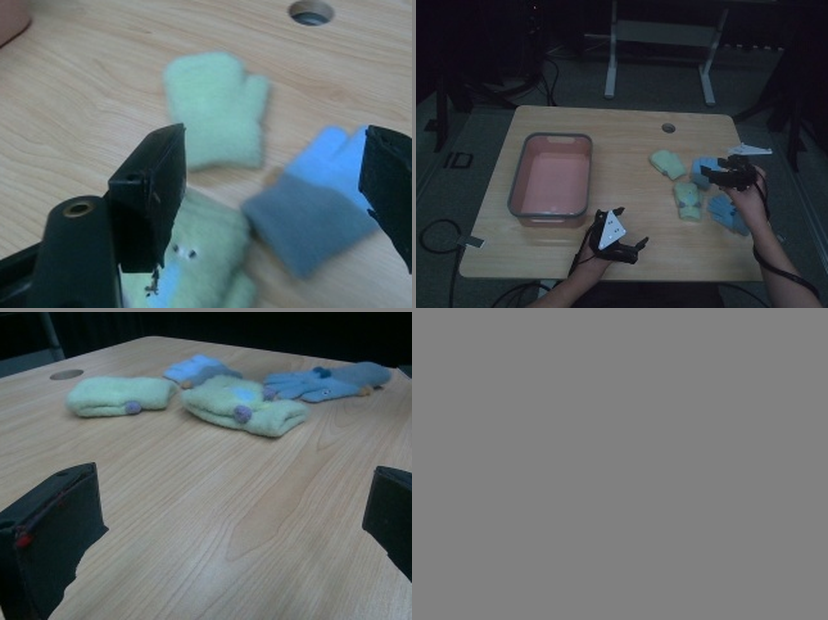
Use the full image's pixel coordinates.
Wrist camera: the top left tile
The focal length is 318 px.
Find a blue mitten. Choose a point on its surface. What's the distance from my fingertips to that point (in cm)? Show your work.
Where the fingertips would meet: pixel (267, 151), depth: about 11.2 cm
Blue mitten: pixel (321, 199), depth: about 20.3 cm
Forward = object depth - fingertip depth = 20.3 - 11.2 = 9.1 cm
Right of the fingertips: about 4.2 cm
Down from the fingertips: about 3.6 cm
Total distance = sqrt(forward^2 + right^2 + down^2) = sqrt(9.1^2 + 4.2^2 + 3.6^2) = 10.6 cm
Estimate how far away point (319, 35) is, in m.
0.32
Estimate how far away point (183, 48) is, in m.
0.32
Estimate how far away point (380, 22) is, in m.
0.33
